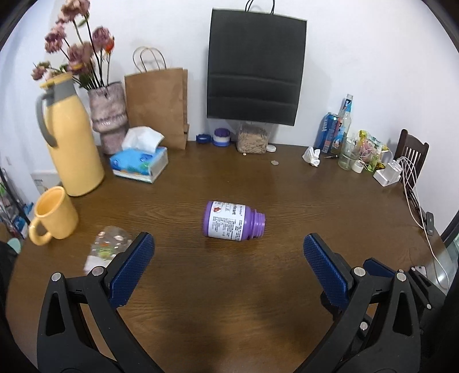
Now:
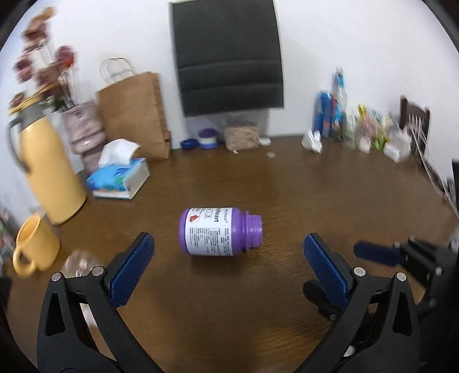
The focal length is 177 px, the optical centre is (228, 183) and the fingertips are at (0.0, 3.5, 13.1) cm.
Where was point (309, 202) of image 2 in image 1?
[304, 208]
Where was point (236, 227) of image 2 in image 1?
[247, 220]
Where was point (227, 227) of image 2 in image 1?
[241, 219]
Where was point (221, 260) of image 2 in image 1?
[230, 243]
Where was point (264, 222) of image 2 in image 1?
[266, 219]
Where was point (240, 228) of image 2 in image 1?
[250, 221]
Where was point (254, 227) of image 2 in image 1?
[259, 222]
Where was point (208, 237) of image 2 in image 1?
[226, 225]
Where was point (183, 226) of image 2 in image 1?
[207, 214]
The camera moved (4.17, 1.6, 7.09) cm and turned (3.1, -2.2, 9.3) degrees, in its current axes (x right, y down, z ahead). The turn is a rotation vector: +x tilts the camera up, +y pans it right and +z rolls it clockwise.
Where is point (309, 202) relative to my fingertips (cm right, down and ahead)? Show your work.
Match in image 1: (304, 208)
Lens distortion: small
With the camera's turn undone = (304, 208) rotated by (-3.1, 2.2, -9.3) degrees = (317, 205)
Shift in x = 317 - 309 = 8 px, too small to triangulate
Depth ~ 29.8 cm
Right of the camera ~ 14.9 cm
Down from the camera ~ 3.5 cm
Offset = (right, down, depth) - fingertips = (14.9, 3.5, 29.8) - (0.0, 3.5, 13.1) = (14.9, 0.0, 16.7) cm
Between the fingers? no
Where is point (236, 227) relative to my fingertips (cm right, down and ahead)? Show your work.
Match in image 1: (247, 220)
Lens distortion: small
With the camera's turn undone = (247, 220) rotated by (-3.1, 2.2, -9.3) degrees = (261, 226)
Shift in x = 261 - 236 = 25 px
Pixels from centre = 261 - 228 = 33 px
Depth = (focal length * move right - pixels from centre * move ahead) / shift = (177 * 4.17 - 33 * 7.09) / 25 = (738.09 - 233.97) / 25 = 504.12 / 25 = 20.2 cm
Right of the camera = (x - centre x) * depth / focal length = (236 - 228) * 20.2 / 177 = 0.9 cm
Down from the camera = (y - centre y) * depth / focal length = (227 - 183) * 20.2 / 177 = 5.0 cm
Offset = (right, down, depth) - fingertips = (0.9, 5.0, 20.2) - (0.0, 3.5, 13.1) = (0.9, 1.5, 7.1) cm
Between the fingers? no
